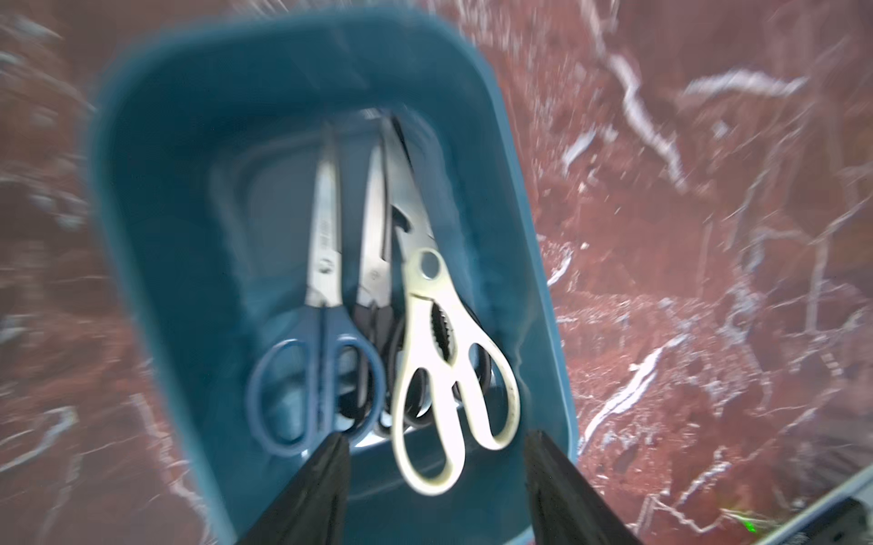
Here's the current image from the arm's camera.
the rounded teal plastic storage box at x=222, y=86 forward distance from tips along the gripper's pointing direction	93 mm
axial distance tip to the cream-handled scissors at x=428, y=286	88 mm
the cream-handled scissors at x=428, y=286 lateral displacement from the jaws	left by 4 mm
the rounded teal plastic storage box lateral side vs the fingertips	left
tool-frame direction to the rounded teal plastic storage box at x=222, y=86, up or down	up
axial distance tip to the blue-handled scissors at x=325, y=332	67 mm
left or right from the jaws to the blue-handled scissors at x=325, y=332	left
